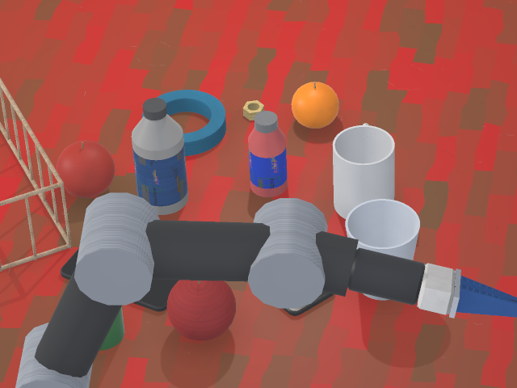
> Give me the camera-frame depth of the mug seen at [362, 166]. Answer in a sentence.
Along the camera's viewing axis, the mug seen at [362, 166] is 2.5 m out.
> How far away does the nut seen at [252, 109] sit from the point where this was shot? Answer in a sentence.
The estimated depth of the nut seen at [252, 109] from the camera is 2.8 m.
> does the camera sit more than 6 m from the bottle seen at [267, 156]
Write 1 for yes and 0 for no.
0
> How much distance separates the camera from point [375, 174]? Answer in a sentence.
Seen from the camera, point [375, 174] lies at a depth of 2.5 m.
